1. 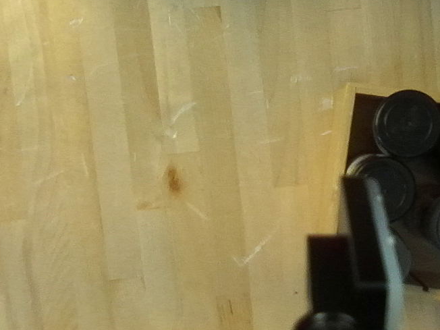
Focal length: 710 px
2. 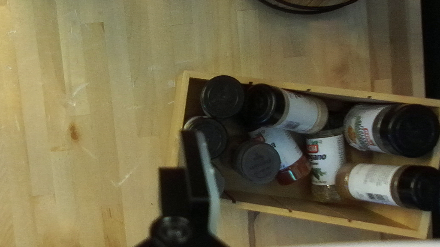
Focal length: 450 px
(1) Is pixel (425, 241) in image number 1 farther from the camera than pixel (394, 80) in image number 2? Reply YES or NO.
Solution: NO.
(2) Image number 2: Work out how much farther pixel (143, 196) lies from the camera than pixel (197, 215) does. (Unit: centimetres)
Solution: 45.2cm.
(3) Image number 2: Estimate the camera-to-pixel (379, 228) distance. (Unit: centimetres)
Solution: 51.5cm.
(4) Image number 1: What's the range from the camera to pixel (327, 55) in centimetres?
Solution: 57.0cm.
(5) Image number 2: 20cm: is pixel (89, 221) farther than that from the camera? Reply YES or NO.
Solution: YES.
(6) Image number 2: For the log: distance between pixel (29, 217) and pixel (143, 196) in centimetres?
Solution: 14.9cm.
